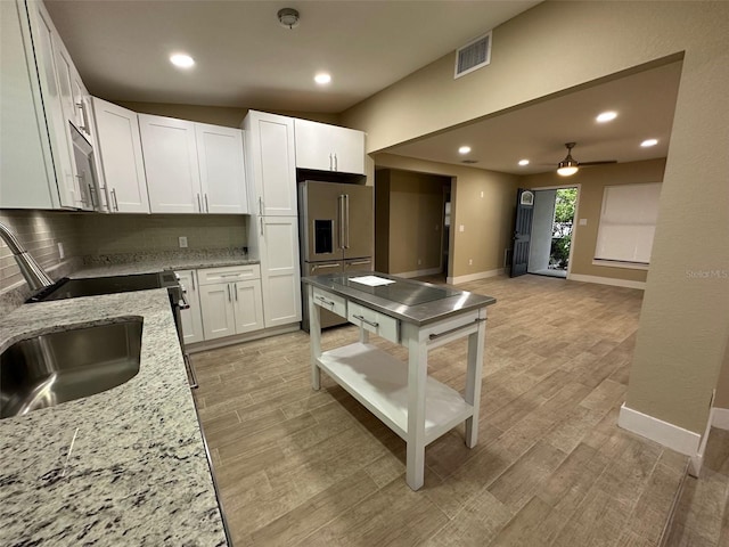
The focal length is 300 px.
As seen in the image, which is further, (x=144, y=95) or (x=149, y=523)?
(x=144, y=95)

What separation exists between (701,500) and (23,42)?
12.2 feet

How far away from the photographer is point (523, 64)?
1.97 m

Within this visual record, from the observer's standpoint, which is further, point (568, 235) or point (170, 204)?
point (568, 235)

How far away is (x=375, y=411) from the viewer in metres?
1.73

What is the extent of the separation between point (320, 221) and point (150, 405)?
2.78m

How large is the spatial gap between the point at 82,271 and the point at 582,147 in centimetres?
626

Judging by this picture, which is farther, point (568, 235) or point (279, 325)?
point (568, 235)

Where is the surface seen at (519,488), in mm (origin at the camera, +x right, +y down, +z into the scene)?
(791, 1092, 1537)

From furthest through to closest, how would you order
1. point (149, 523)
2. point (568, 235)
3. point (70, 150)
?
point (568, 235) > point (70, 150) > point (149, 523)

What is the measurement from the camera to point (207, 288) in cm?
299

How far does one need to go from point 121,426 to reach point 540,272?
8.26 meters

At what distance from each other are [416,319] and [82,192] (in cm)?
206

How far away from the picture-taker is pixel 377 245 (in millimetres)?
6457

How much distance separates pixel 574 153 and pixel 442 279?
124 inches

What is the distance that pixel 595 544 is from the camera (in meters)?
1.28

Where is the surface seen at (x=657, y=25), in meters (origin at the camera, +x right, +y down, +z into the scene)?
(1.43, -1.21, 1.48)

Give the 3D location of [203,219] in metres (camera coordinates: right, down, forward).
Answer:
(-1.82, -0.61, 3.41)

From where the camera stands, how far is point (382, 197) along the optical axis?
6234mm

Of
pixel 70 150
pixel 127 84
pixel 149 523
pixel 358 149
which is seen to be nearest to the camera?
pixel 149 523

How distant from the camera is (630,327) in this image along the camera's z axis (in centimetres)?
368

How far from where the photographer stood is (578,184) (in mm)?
6215

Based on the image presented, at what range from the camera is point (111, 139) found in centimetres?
257
